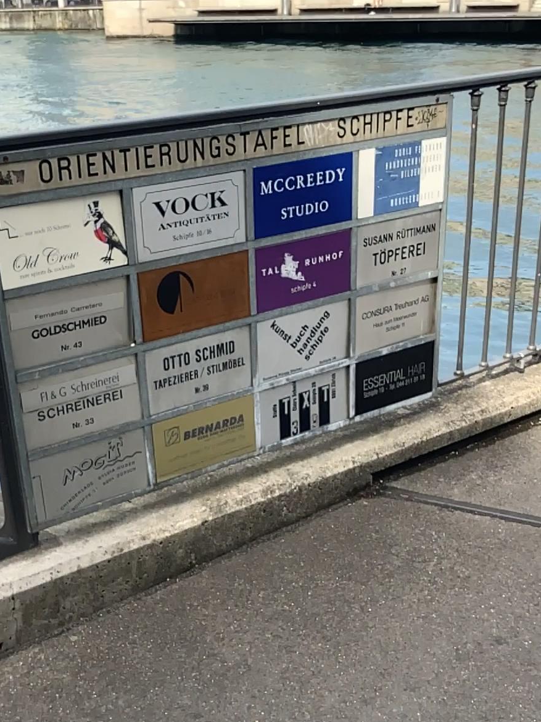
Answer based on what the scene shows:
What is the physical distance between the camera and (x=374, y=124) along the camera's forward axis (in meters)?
2.74

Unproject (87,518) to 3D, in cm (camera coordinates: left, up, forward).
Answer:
(47, -41, 252)

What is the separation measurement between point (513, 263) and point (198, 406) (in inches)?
49.9

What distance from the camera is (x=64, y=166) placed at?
2244 millimetres

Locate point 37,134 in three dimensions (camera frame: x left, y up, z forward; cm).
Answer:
(52, 50, 222)

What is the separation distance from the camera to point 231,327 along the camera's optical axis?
2.64 metres

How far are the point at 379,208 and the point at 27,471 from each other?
1223mm

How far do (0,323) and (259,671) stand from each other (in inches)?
39.5

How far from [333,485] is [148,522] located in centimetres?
60

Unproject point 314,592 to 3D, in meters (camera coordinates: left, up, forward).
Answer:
(-0.12, -0.61, 2.57)

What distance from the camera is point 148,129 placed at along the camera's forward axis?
236cm

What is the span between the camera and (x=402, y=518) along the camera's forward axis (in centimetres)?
287

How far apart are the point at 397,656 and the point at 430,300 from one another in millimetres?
1189

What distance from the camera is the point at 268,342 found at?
8.95ft

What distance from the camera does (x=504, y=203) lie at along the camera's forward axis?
3204 mm

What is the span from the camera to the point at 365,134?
273 cm

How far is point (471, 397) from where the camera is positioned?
330 cm

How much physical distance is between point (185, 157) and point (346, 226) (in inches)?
22.0
